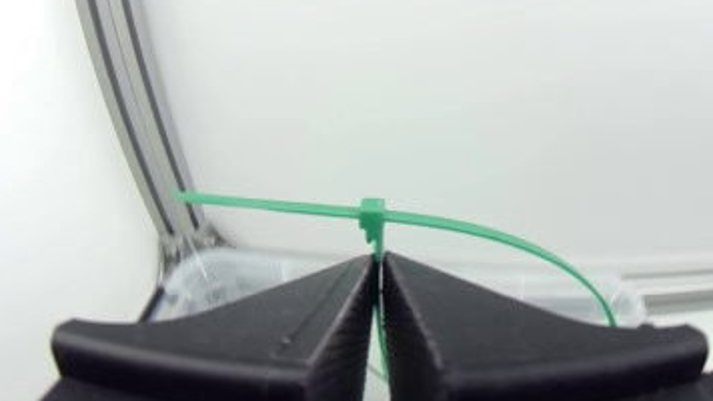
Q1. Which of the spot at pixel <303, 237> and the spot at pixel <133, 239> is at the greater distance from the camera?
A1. The spot at pixel <303, 237>.

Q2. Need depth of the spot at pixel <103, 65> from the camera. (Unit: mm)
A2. ~321 millimetres.

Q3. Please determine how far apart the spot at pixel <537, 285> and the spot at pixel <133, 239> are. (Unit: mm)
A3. ~358 millimetres.

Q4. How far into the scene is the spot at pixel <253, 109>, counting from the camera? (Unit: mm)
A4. ~380 millimetres.

